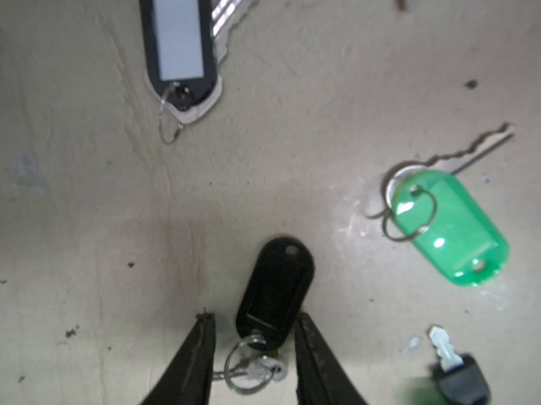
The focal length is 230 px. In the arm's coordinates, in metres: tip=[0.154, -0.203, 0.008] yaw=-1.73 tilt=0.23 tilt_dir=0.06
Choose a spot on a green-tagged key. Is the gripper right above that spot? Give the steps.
Green-tagged key: pixel (440, 218)
Going straight down, the gripper lands at: (256, 324)
Gap right in the picture ≈ 0.062 m
Gap up in the picture ≈ 0.047 m
Picture right, in the arm's axes = (cos(yaw), sin(yaw)) = (cos(-1.73), sin(-1.73)) = (-0.159, -0.987)
Picture up, in the arm's axes = (-sin(yaw), cos(yaw)) = (0.987, -0.159)
Move = gap right × picture right + gap up × picture up = 0.062 × (-0.159, -0.987) + 0.047 × (0.987, -0.159) = (0.037, -0.069) m
Target = tip + move = (0.154, -0.203) + (0.037, -0.069) = (0.191, -0.272) m
Length of the move = √(0.037² + (-0.069)²) = 0.078 m
Lined up (within 0.02 m)? 0.078 ≥ 0.02, so no
